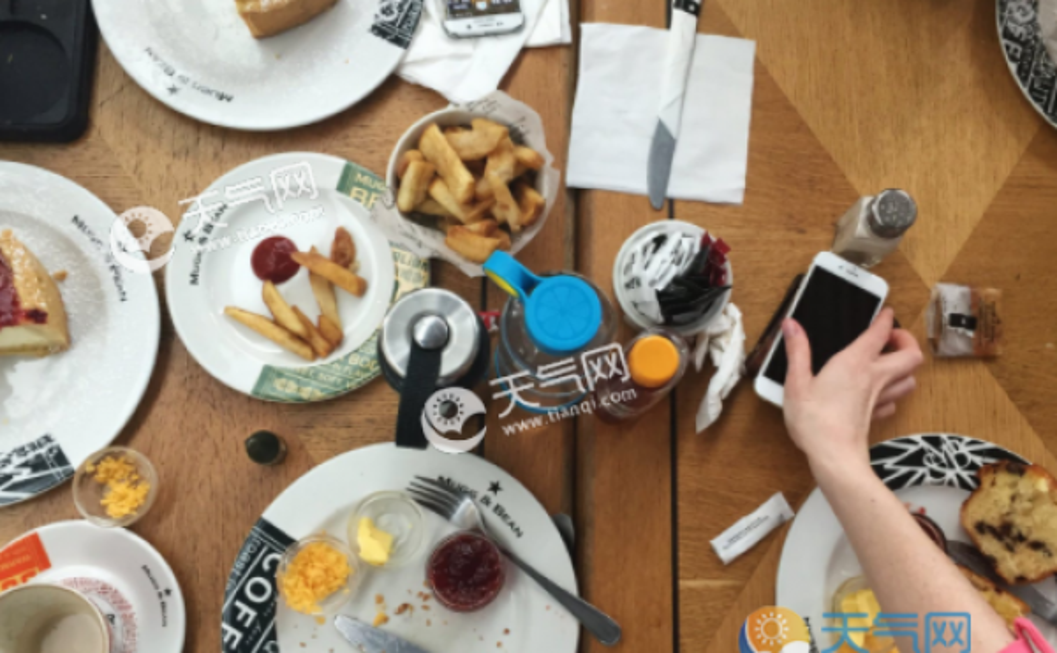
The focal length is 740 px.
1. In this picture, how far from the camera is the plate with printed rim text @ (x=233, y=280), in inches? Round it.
23
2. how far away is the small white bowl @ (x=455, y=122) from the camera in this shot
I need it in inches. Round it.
21
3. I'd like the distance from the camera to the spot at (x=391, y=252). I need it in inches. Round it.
23
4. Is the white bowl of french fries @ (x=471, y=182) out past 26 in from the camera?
No.
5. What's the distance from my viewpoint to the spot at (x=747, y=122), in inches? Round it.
25
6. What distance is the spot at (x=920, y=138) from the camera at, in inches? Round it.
25
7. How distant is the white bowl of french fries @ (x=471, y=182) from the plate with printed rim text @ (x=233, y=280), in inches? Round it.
8
